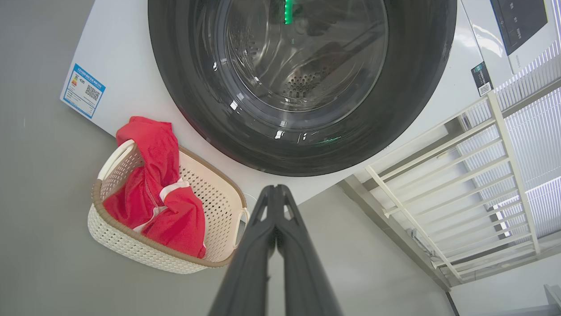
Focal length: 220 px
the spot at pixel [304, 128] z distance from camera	46.7 cm.
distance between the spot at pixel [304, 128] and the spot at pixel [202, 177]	28.0 cm.
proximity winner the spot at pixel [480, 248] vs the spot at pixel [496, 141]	The spot at pixel [496, 141].
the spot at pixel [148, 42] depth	37.5 cm.
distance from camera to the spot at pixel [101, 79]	42.6 cm.
